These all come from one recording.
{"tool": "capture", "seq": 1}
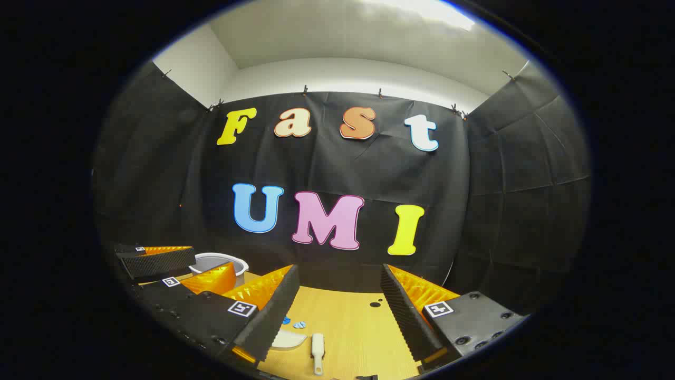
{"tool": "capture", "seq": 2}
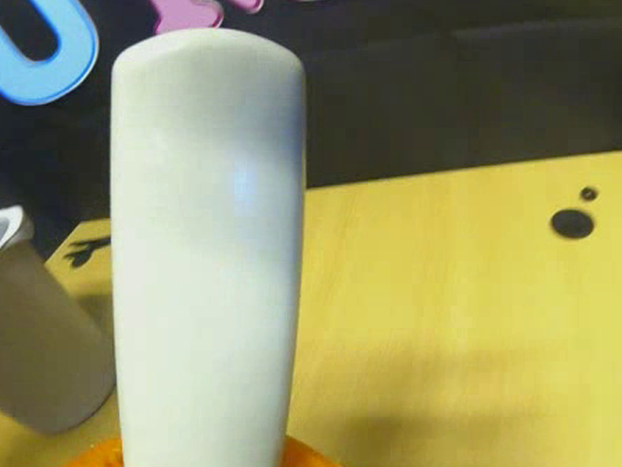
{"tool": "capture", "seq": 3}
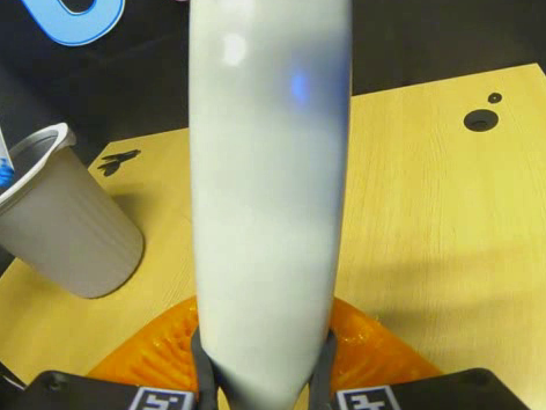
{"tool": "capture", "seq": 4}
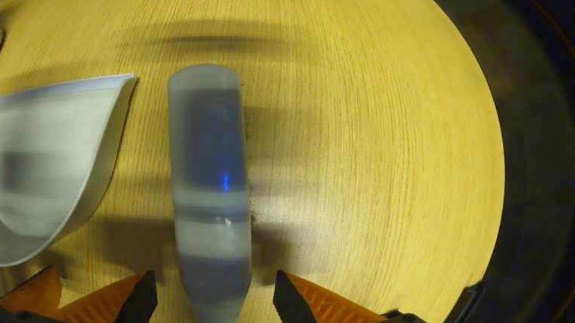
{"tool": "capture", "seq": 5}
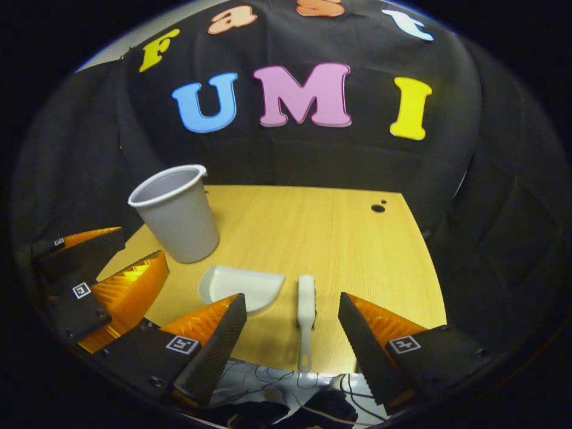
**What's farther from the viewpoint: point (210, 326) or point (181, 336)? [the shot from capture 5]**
point (210, 326)

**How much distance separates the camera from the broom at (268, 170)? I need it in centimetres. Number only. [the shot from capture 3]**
7.9

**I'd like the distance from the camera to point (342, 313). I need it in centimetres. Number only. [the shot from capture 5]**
12.4

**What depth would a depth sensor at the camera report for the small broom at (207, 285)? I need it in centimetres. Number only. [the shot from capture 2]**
7.7

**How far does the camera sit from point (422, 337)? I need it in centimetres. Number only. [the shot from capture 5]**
5.3

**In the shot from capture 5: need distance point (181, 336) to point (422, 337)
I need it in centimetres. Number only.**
11.4

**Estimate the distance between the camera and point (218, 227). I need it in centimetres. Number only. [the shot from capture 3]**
8.7

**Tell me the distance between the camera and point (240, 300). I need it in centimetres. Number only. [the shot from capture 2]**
7.9

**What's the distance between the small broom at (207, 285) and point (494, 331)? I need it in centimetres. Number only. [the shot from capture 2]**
40.9

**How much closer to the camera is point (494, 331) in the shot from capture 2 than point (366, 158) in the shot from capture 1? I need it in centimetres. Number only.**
39.3

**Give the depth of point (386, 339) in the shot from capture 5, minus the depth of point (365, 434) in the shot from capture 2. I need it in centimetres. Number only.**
-28.7

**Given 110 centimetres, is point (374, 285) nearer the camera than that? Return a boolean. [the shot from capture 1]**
True

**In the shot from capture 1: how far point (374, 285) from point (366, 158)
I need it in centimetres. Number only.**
77.1

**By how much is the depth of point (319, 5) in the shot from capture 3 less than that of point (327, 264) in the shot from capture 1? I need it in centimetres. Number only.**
72.0

